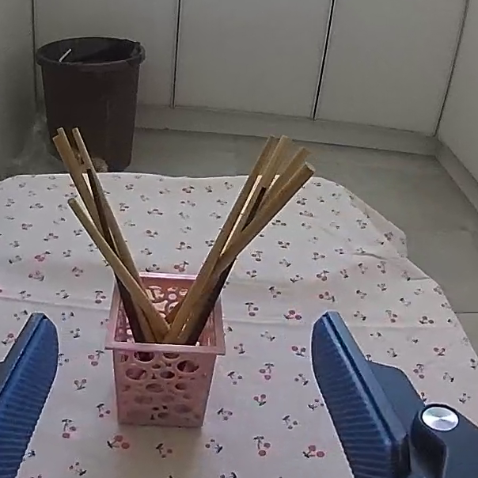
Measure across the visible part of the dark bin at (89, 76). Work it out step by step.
Physical size ≈ 21.9 cm
Edge pixels: (44, 94), (135, 107)
Size in pixels = √((135 − 44)² + (107 − 94)²) = 92 px
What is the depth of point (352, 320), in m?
0.47
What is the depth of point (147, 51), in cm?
127.6
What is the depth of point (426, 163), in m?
1.39
